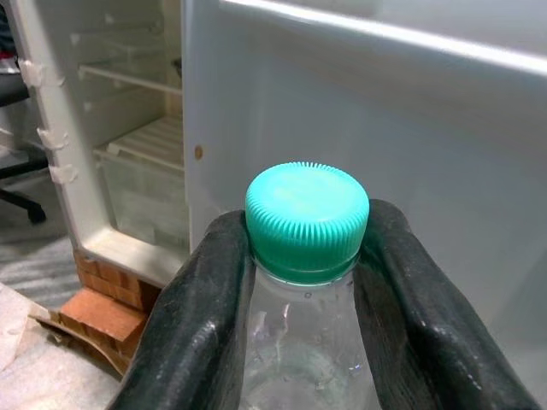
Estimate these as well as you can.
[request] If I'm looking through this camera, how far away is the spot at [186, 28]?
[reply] 295 mm
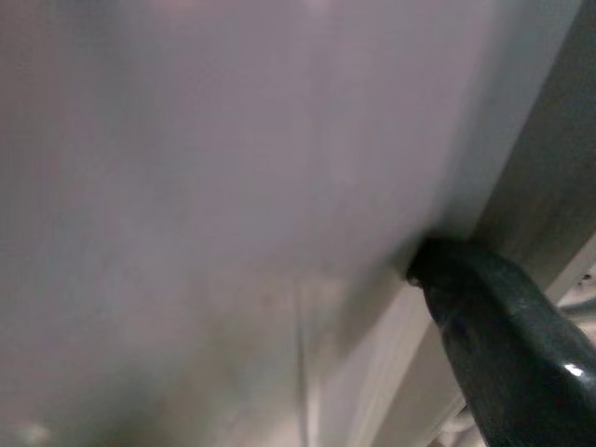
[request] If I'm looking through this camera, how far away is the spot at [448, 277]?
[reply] 80 mm
